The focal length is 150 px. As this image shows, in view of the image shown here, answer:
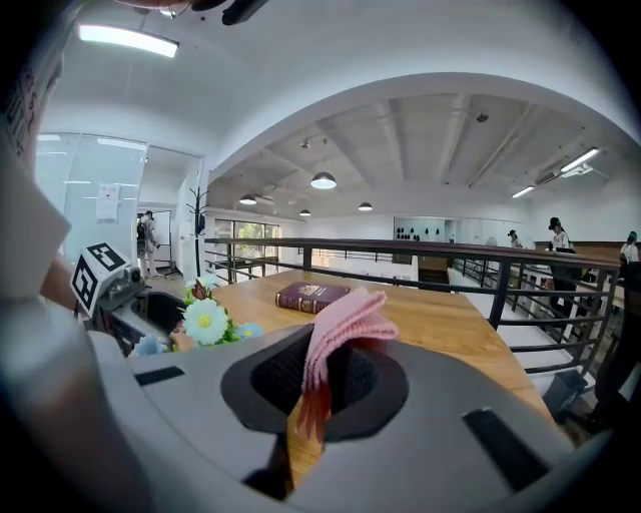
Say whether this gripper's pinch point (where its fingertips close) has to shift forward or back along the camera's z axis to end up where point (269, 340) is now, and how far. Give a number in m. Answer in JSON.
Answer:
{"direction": "back", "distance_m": 0.030}

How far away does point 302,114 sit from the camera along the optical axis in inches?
41.26

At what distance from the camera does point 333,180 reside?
2.709m

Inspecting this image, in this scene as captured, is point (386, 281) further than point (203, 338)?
Yes

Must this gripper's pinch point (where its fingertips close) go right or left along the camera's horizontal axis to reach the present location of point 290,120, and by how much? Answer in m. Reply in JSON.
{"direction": "left", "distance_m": 0.277}

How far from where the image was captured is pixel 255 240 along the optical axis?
1455mm

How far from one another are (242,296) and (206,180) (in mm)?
2409

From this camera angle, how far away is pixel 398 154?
345.4 centimetres

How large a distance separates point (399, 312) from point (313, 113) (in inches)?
60.70

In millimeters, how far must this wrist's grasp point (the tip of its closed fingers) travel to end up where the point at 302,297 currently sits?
359

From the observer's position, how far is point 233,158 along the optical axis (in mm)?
1685

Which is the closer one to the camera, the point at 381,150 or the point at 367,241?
the point at 367,241

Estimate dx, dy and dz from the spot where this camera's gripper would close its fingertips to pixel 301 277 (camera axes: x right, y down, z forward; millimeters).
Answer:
(-106, 84, 741)

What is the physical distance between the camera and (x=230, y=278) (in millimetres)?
1877

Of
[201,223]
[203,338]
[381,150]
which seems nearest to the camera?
[203,338]

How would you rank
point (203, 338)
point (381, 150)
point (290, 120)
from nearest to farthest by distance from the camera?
1. point (203, 338)
2. point (290, 120)
3. point (381, 150)

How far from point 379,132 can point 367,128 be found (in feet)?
1.016

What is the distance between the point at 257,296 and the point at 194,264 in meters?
2.148

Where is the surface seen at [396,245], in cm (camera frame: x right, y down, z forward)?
(40.2, -3.7, 77.7)

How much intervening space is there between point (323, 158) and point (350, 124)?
1.350 meters

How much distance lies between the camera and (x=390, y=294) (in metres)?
0.604

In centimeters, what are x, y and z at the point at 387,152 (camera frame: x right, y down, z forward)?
(174.8, -269.2, 347.6)

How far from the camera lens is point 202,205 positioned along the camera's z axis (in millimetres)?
1862

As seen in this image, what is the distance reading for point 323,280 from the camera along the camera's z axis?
0.799 meters

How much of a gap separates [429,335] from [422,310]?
0.155 meters

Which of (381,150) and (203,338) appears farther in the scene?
(381,150)

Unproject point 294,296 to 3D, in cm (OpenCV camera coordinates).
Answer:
(-8.4, 13.5, 46.0)
